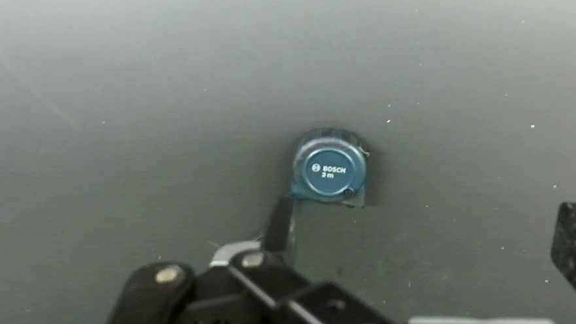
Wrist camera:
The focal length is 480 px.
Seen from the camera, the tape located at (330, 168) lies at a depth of 39 cm.
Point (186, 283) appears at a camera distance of 11 cm.
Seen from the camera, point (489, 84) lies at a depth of 38 cm.
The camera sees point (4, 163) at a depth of 44 cm.
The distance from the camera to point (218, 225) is 45 cm.
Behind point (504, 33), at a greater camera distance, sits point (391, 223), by 6 cm.
